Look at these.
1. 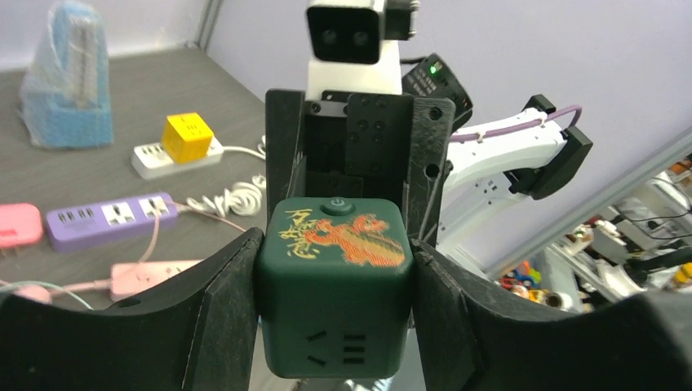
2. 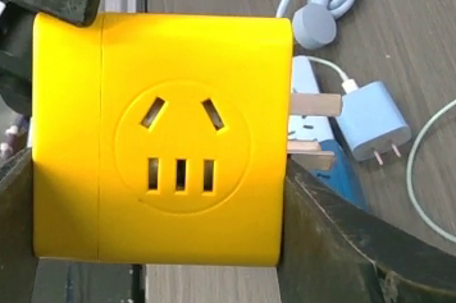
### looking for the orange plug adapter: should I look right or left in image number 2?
left

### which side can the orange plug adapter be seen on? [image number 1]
left

